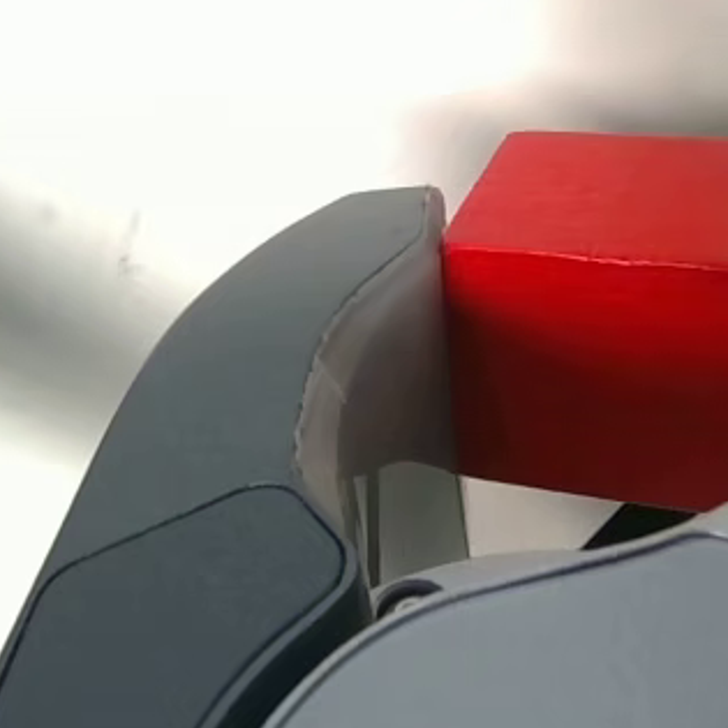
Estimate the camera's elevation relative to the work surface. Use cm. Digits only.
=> 19.2
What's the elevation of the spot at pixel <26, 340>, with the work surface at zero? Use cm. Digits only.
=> 0.0
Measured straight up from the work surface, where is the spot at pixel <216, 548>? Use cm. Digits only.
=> 14.7
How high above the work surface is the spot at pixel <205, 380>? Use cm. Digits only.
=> 12.9
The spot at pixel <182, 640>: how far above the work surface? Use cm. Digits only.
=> 15.5
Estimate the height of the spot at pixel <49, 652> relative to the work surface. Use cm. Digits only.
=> 15.8
